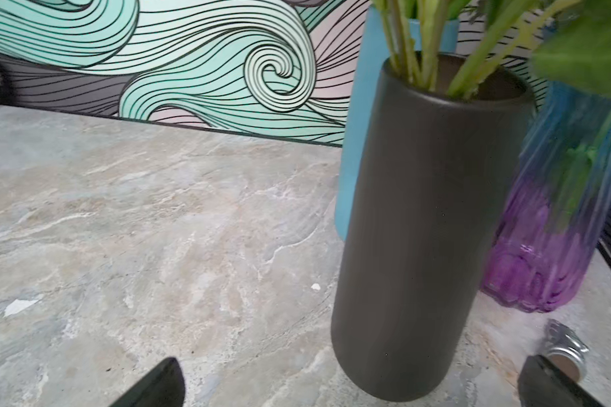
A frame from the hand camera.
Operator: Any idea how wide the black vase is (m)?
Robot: about 0.079 m
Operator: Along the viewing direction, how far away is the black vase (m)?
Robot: about 0.151 m
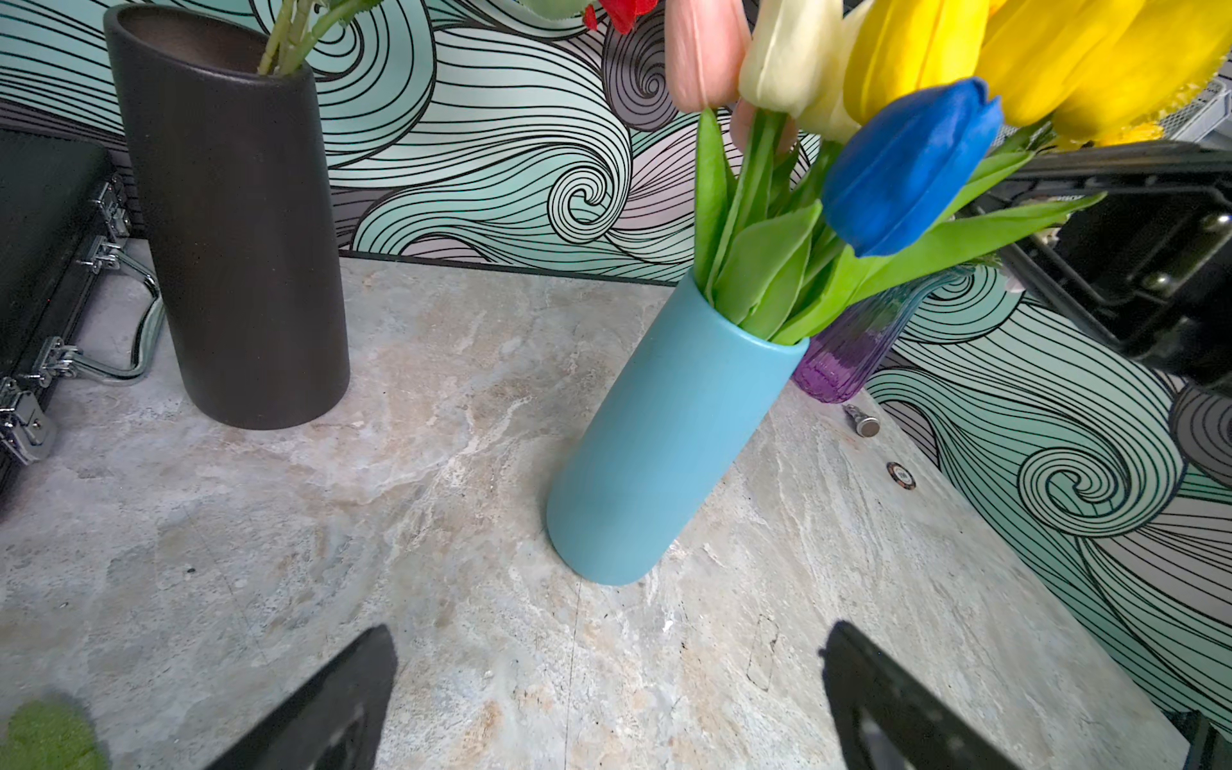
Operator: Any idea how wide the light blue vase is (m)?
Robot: about 0.082 m
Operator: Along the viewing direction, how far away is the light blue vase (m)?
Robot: about 0.220 m
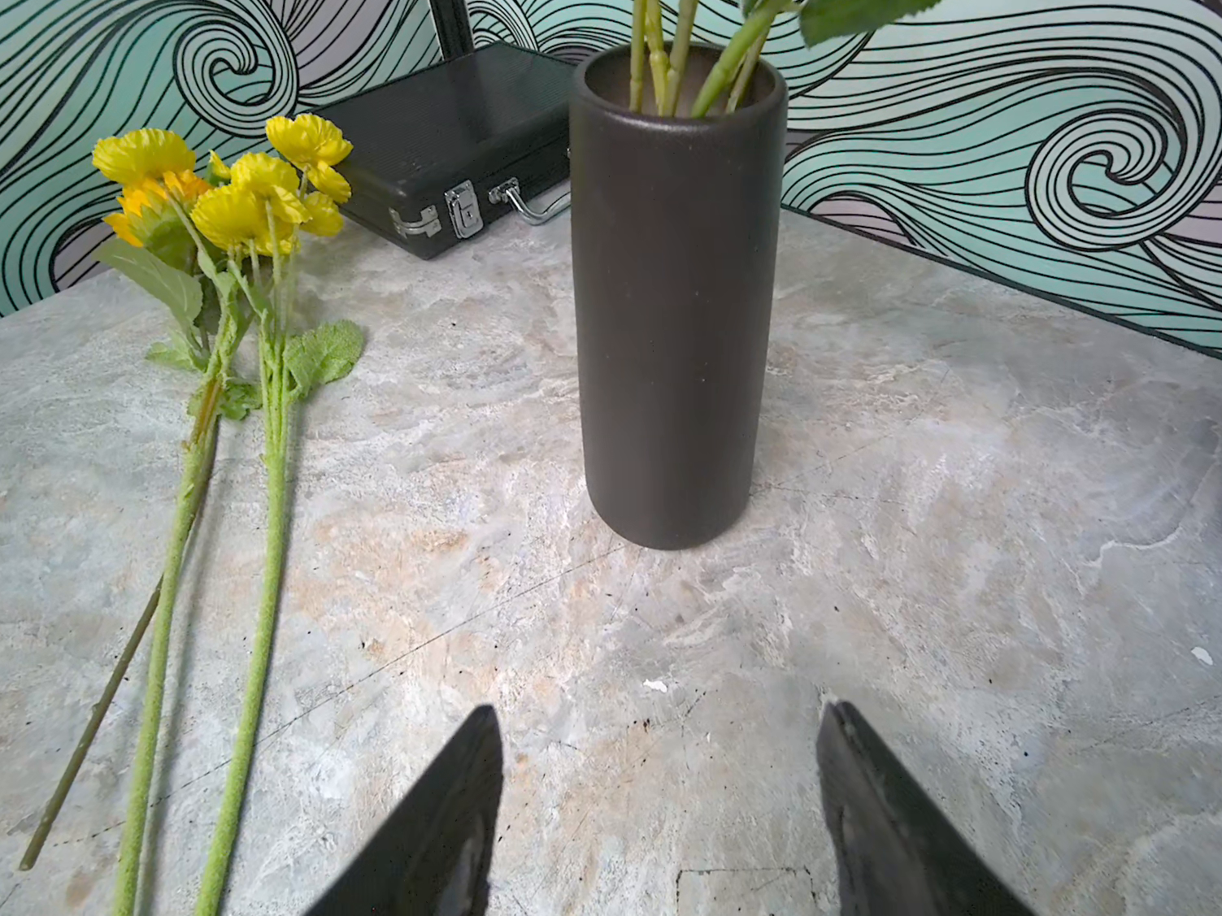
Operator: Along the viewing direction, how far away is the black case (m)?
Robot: about 0.525 m
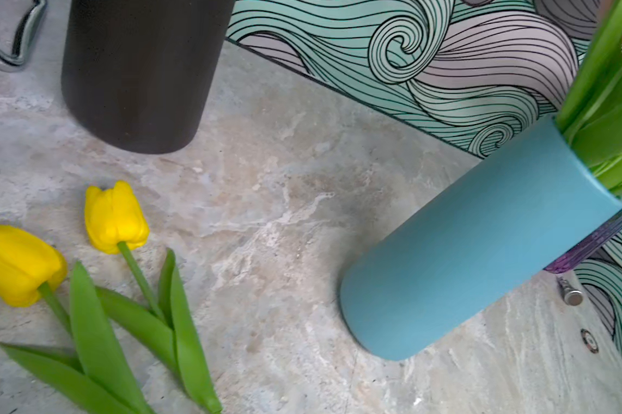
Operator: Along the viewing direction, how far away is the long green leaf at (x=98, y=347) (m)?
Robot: about 0.201 m
